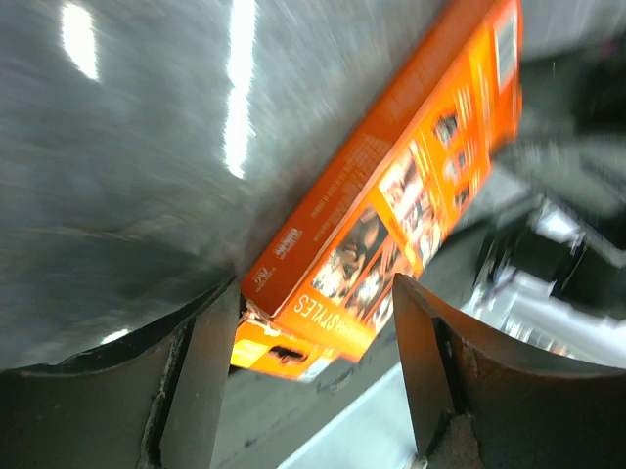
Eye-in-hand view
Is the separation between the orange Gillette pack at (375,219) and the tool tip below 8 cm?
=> Yes.
